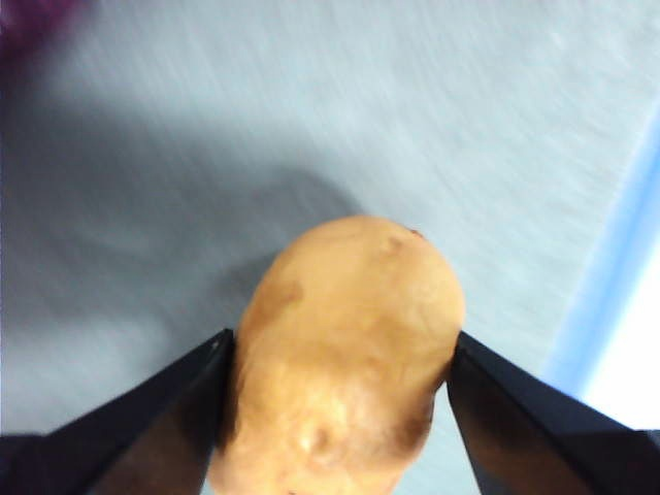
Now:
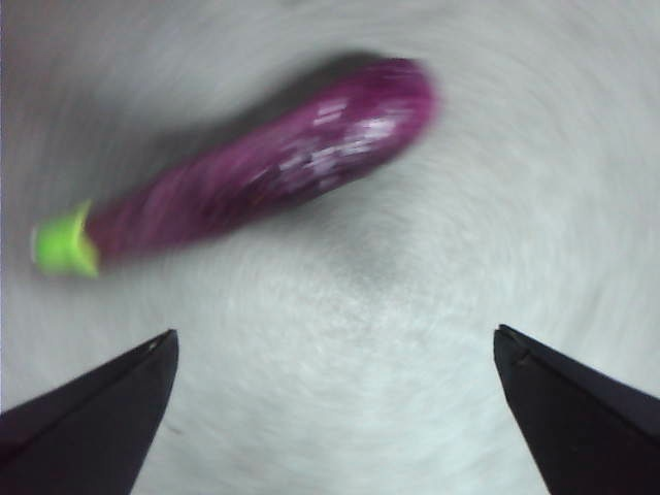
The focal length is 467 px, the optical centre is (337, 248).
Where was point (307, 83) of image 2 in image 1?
out of view
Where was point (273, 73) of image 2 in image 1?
out of view
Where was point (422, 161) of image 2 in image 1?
[136, 82]
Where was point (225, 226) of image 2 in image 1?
out of view
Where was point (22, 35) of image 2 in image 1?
out of view
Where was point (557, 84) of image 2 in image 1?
out of view
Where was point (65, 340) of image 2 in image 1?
out of view
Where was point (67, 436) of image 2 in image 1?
on the gripper
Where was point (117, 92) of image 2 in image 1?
out of view
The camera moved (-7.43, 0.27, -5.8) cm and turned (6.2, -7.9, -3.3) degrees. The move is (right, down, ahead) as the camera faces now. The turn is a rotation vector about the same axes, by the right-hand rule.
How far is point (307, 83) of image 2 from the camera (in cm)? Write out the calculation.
In image 1: out of view, so can't triangulate
Estimated depth ≈ 20.3 cm
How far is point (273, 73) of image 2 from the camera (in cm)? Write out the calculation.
In image 1: out of view, so can't triangulate
Estimated depth ≈ 20.3 cm
